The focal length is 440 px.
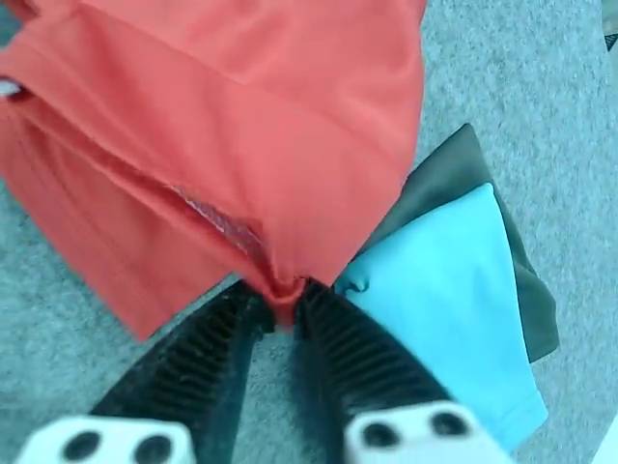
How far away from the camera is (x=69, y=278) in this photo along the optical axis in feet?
0.567

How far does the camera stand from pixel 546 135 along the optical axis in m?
0.348

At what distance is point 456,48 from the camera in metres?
0.280

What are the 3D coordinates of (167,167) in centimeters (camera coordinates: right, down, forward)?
(-4.8, -2.0, 15.4)

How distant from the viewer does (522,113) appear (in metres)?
0.327

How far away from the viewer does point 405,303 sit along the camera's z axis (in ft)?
0.723

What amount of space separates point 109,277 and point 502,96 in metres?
0.280

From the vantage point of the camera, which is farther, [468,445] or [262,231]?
[262,231]

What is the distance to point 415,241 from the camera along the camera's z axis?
0.745 feet

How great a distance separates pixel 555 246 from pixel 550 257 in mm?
11

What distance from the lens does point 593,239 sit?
40.7cm

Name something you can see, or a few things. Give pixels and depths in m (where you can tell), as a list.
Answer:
- red shirt [242,127]
- teal shirt [439,291]: 0.234 m

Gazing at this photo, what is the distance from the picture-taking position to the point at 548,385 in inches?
15.25

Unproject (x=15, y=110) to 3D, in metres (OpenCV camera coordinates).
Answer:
(-0.098, -0.039, 0.149)

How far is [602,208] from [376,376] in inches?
16.44

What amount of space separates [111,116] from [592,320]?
453mm

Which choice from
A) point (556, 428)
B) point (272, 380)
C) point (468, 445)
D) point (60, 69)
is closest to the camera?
point (468, 445)

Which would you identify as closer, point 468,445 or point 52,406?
point 468,445
